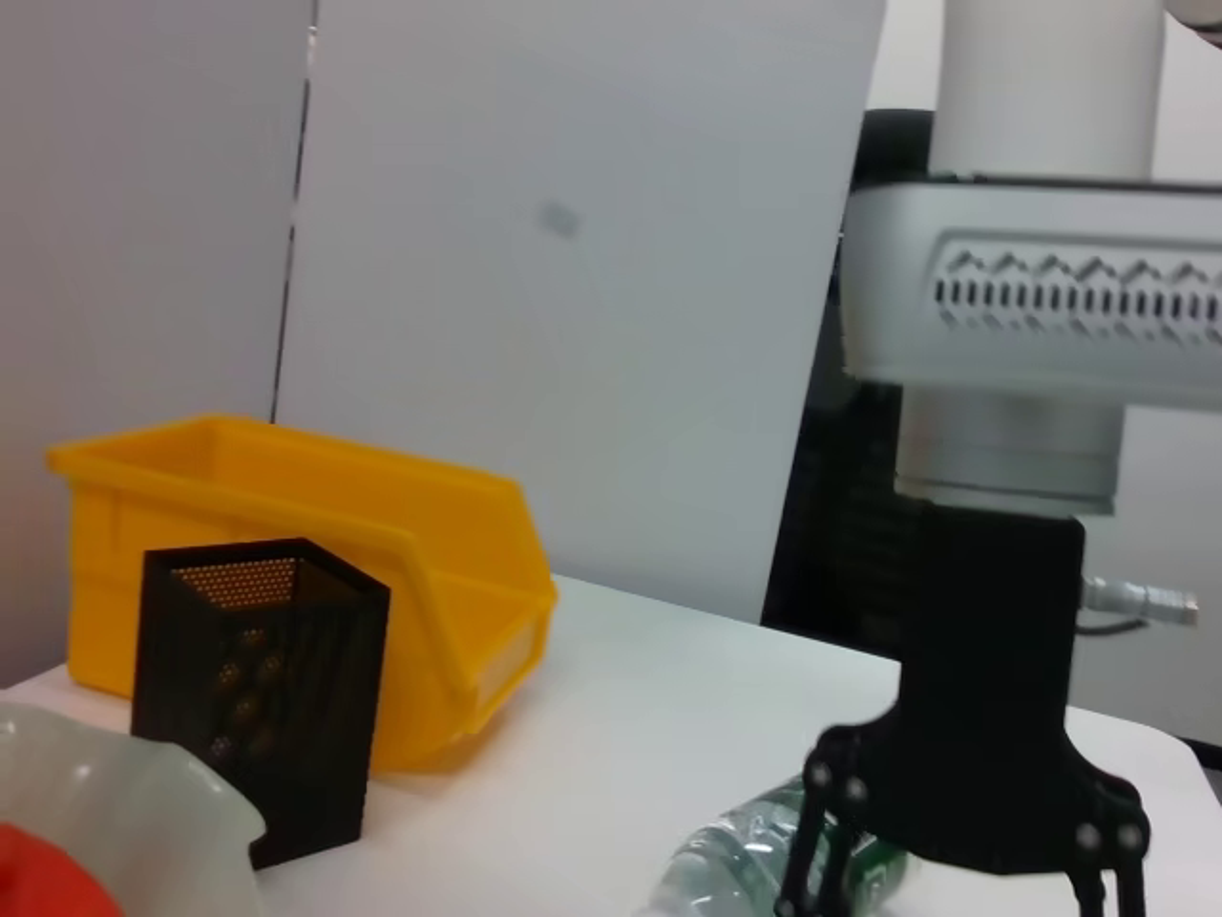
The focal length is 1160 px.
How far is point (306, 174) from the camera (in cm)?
86.1
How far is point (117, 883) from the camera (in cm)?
39.0
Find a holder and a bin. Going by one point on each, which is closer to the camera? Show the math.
Holder: pixel (260, 696), depth ≈ 43.0 cm
Bin: pixel (325, 535), depth ≈ 50.8 cm
Depths: 43.0 < 50.8
Closer: holder
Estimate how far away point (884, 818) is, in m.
0.324
